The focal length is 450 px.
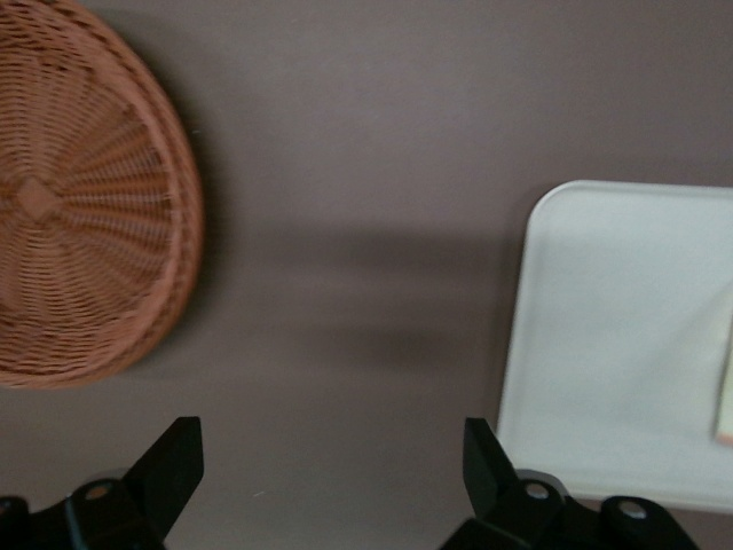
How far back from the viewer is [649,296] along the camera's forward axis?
344 millimetres

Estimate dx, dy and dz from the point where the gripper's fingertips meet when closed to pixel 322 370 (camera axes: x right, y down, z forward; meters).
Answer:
(-0.029, 0.026, 0.223)

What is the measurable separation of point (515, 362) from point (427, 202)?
151 mm

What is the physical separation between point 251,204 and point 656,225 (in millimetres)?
310

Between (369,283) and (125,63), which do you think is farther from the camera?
(369,283)

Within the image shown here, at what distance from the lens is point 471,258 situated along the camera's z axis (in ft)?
1.148

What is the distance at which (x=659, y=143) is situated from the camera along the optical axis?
0.316 metres

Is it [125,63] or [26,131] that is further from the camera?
[26,131]

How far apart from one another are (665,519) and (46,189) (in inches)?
16.90

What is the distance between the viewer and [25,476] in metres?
0.446

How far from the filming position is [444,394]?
383 millimetres

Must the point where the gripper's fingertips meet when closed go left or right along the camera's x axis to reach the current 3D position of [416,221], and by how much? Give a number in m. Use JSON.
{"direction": "right", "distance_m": 0.048}

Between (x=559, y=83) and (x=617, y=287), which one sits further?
(x=617, y=287)

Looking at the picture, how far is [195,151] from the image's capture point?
0.344m

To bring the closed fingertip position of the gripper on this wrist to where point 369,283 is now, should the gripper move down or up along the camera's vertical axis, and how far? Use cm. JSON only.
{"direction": "up", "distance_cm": 5.0}

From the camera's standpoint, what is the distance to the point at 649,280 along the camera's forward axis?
34.1cm

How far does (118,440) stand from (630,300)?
0.474 metres

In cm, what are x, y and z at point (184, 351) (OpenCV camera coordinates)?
(-16.4, 6.2, 39.3)

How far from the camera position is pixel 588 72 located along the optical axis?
0.308 metres

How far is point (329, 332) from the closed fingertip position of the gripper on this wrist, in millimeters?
215

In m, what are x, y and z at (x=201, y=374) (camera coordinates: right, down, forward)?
(-0.151, 0.084, 0.397)

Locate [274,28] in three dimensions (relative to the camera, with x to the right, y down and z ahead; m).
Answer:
(-0.069, -0.182, 0.318)

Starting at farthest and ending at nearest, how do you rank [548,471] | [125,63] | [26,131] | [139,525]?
1. [548,471]
2. [26,131]
3. [125,63]
4. [139,525]

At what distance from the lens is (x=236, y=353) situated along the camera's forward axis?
389 mm

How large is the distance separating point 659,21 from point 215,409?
0.458 meters

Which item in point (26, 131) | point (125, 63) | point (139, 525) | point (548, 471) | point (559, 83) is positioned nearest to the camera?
point (139, 525)

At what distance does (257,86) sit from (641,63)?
272mm
